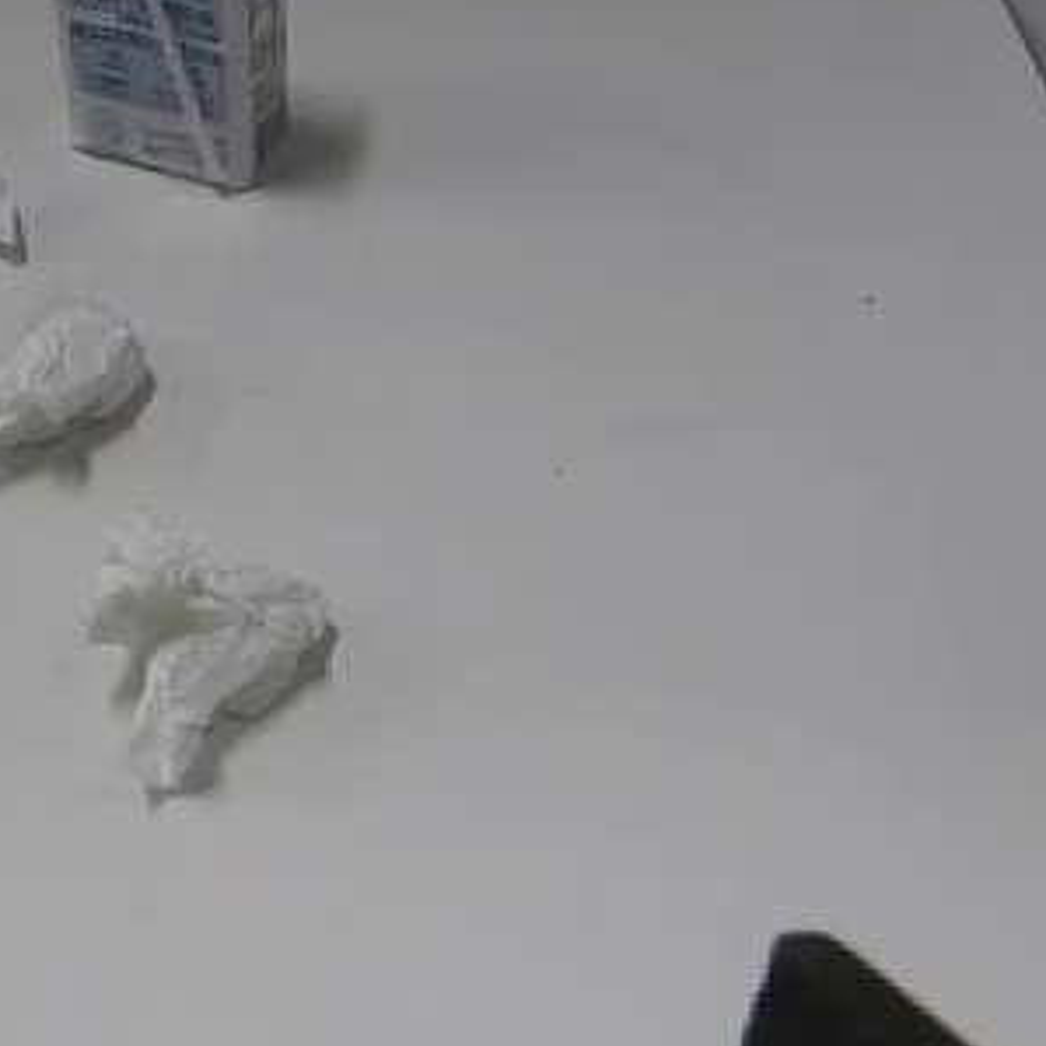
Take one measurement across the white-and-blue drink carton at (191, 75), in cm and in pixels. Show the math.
True size ~ 6.7 cm
Opposite edges: (68, 75), (285, 75)
Size in pixels = 285 - 68 = 217 px
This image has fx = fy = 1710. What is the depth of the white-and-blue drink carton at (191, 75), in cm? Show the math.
Distance from the camera = focal length * true size / size in pixels = 1710 * 6.7 / 217 = 52.8 cm
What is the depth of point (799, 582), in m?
0.439
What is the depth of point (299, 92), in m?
0.579
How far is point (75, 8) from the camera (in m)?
0.516
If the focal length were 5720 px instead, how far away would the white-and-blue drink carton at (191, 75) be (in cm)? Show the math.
Distance from the camera = focal length * true size / size in pixels = 5720 * 6.7 / 217 = 176.6 cm
